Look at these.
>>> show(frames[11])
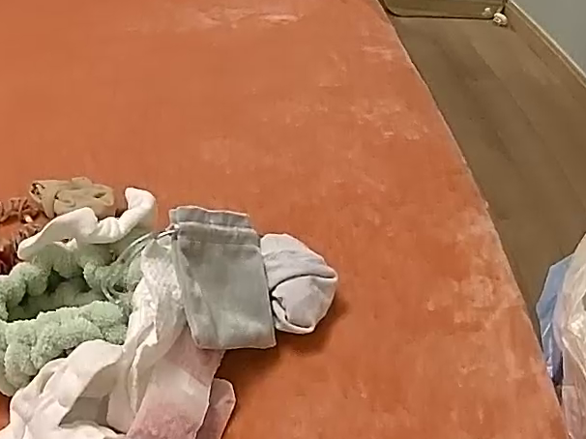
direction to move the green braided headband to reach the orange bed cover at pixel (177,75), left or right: right
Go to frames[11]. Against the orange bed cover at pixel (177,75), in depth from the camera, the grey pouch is closer.
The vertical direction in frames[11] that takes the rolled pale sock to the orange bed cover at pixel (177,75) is up.
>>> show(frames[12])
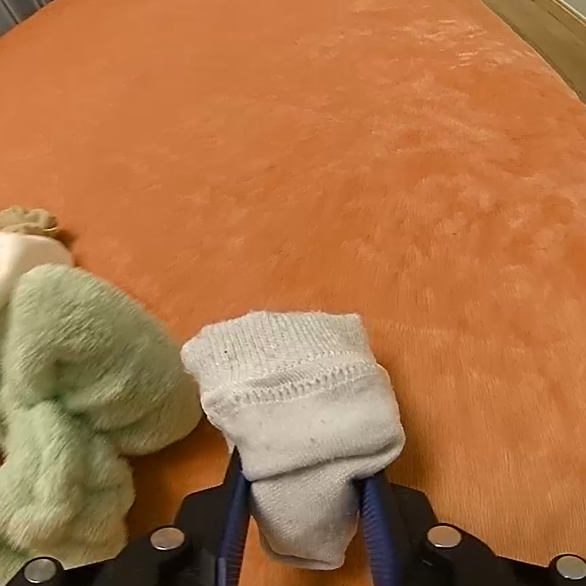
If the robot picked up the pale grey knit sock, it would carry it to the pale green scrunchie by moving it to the left in the frame.
